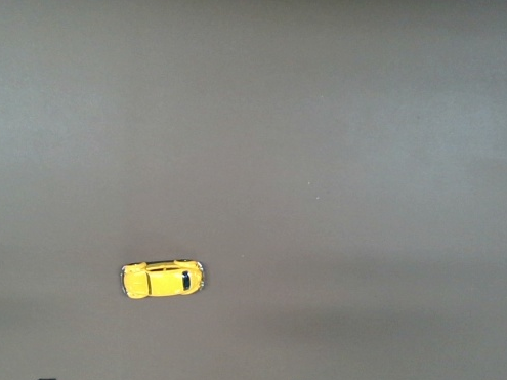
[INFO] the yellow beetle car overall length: 11.0 centimeters
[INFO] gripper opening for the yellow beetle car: 4.6 centimeters
